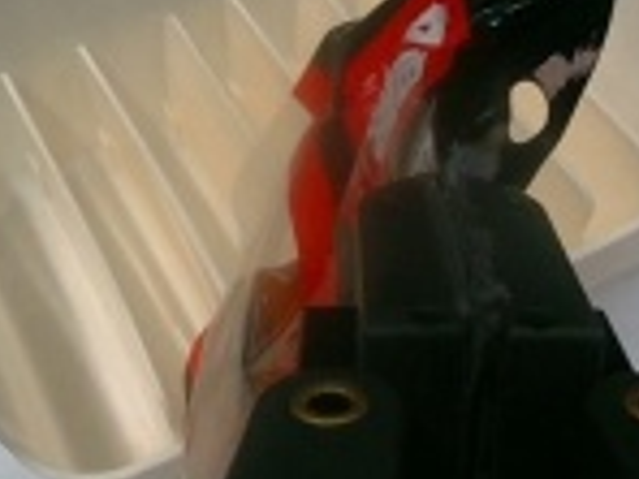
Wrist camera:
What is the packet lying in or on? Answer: A pale, ridged tray or bin
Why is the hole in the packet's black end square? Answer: It isn't square; it's a rounded oval.
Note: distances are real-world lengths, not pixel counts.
How far off is point (222,179) from point (62,343)? Answer: Roughly 0.077 m in a straight line.
Measure how far point (541,425) and the packet seen at (408,58) are from each other. Answer: Just about 0.065 m.
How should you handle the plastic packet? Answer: Grip it gently so the thin plastic doesn't tear.
